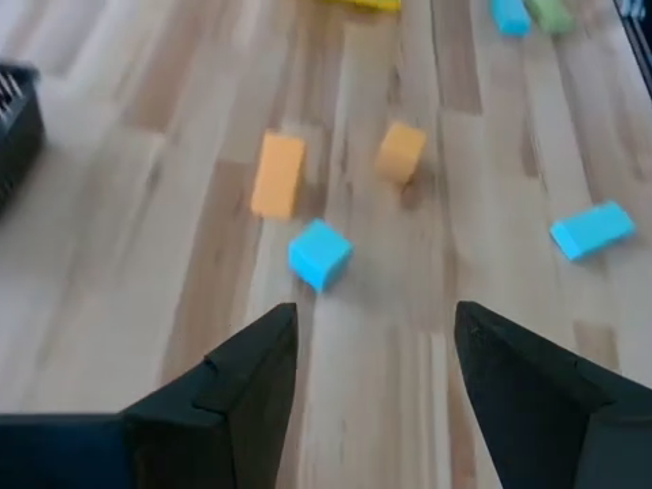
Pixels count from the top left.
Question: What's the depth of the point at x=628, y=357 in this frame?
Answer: Approximately 29.5cm

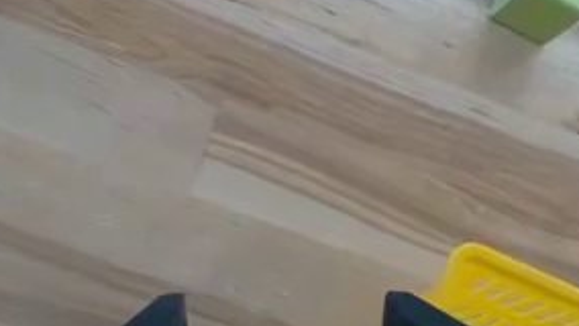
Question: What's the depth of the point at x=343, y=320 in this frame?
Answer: Approximately 26.6cm

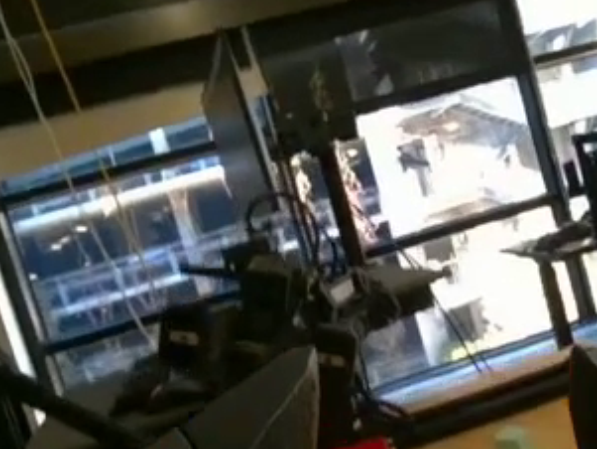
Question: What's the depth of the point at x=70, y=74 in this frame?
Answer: Approximately 355.2cm

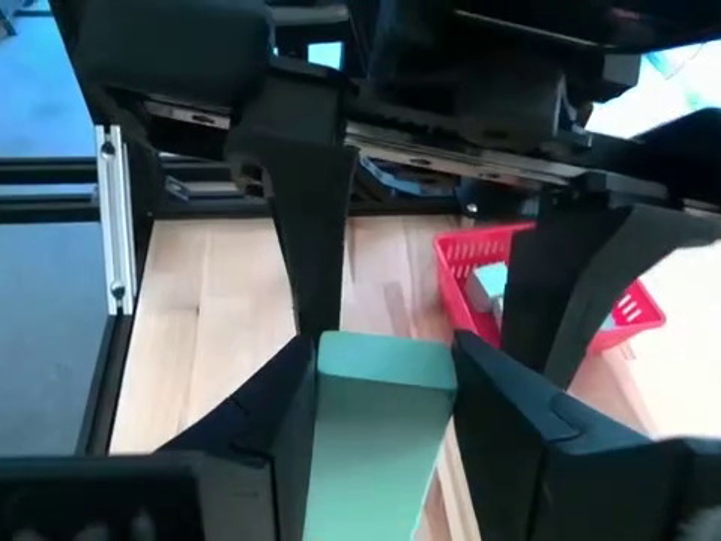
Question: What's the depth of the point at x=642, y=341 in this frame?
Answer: Approximately 43.1cm

